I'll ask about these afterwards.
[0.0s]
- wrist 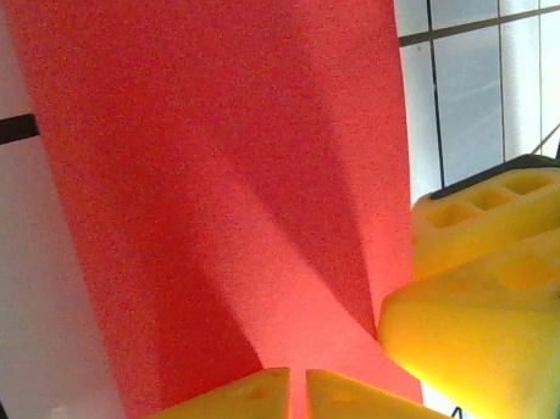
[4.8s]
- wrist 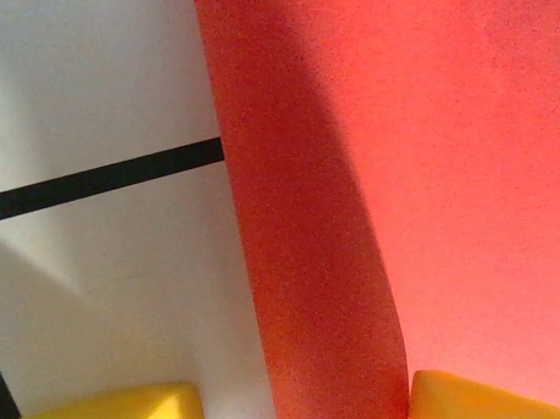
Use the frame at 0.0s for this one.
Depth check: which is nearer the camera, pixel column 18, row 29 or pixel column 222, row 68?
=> pixel column 18, row 29
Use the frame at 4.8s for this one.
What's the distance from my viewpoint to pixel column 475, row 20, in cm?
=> 8.7
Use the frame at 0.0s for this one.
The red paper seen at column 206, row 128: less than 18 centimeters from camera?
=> Yes
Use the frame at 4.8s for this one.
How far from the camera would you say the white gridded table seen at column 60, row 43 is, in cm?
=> 6.7
